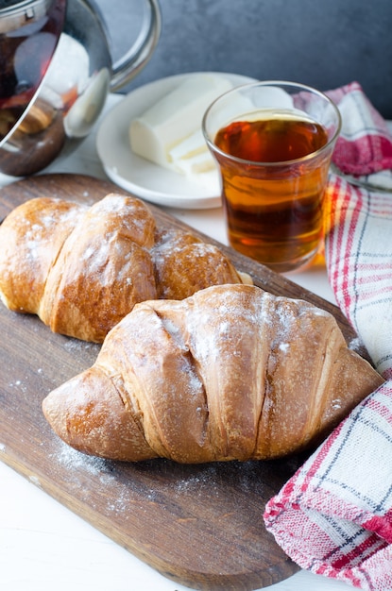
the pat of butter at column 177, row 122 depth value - 71.1 centimetres.
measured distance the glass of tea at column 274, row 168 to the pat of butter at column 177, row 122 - 12.4 centimetres.
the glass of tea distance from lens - 60.3 centimetres.
